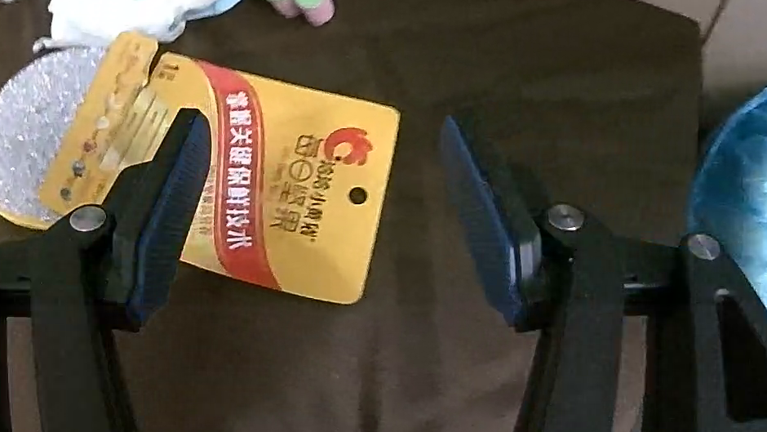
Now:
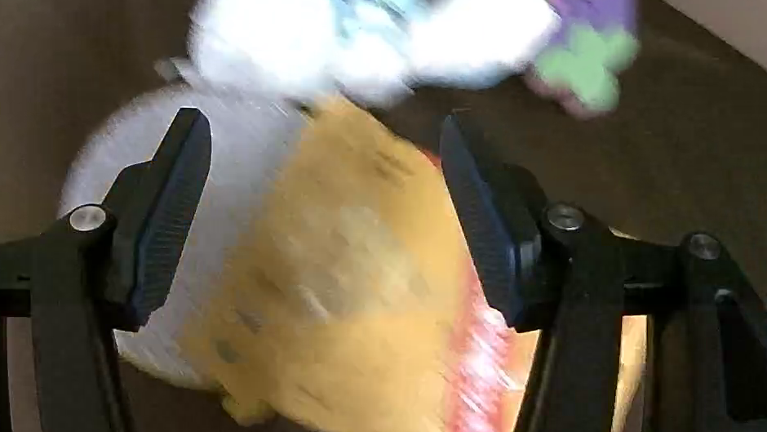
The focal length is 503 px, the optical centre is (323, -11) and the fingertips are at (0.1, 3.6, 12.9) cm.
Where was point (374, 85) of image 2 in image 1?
[161, 27]
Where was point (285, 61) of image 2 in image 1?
[105, 22]
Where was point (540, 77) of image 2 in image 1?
out of view
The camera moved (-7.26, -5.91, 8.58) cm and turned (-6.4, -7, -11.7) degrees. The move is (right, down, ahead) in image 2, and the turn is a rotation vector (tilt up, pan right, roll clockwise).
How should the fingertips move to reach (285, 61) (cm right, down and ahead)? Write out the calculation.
Same point in image 1: (105, 22)
Lens distortion: small
With the camera's turn undone = (105, 22) rotated by (6.4, 7, 11.7) degrees = (177, -71)
Disparity in y = -71 - 61 = -132 px
Pixels from centre = -71 - (-11) = -60 px
Depth = (focal length × move down - pixels from centre × move ahead) / disparity = (503 × (-5.91) - (-60) × 8.58) / (-132) = (-2972.73 - (-514.8)) / (-132) = -2457.93 / (-132) = 18.6 cm
Right of the camera = (x - centre x) × depth / focal length = (285 - 323) × 18.6 / 503 = -1.4 cm
Down from the camera = (y - centre y) × depth / focal length = (61 - (-11)) × 18.6 / 503 = 2.7 cm
From the fingertips = (right, down, depth) - fingertips = (-1.4, 2.7, 18.6) - (0.1, 3.6, 12.9) = (-1.5, -0.9, 5.7) cm
Would closing now pinch that exact spot? no
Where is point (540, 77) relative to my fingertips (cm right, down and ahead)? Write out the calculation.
Same point in image 1: out of view, so can't triangulate
Depth ≈ 17.3 cm
Right of the camera ≈ 8.1 cm
Down from the camera ≈ 3.3 cm
From the fingertips = (right, down, depth) - fingertips = (8.1, 3.3, 17.3) - (0.1, 3.6, 12.9) = (8.0, -0.3, 4.4) cm
Would closing now pinch that exact spot? no
